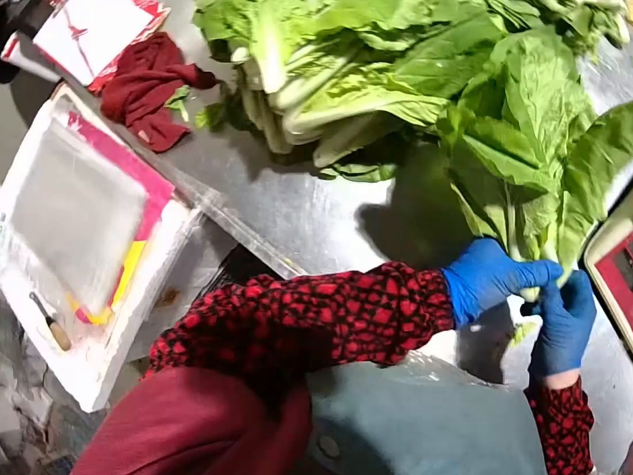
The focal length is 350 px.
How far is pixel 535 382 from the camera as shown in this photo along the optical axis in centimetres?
29.7

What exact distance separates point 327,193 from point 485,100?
0.28 m

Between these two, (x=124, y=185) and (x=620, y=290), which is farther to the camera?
(x=124, y=185)

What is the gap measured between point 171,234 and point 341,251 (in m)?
0.26

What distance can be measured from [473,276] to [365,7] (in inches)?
10.76

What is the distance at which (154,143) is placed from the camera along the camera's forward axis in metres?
0.56

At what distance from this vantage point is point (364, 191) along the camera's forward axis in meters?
0.49

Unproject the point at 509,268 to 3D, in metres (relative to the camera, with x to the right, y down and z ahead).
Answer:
(0.172, 0.029, 0.281)

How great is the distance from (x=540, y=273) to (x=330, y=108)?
0.889 ft

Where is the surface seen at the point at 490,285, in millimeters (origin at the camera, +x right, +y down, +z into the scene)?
(149, 42, 276)

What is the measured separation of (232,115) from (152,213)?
0.671ft

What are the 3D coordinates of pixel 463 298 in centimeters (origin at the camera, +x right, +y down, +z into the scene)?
(12.6, 5.4, 28.1)

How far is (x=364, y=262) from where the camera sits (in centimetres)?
48.0

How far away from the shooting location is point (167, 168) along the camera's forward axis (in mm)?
552

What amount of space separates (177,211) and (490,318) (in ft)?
1.62

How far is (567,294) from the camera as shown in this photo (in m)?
0.28

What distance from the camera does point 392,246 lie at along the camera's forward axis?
650 mm

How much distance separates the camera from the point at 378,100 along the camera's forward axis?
35.1cm

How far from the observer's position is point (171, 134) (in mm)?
550
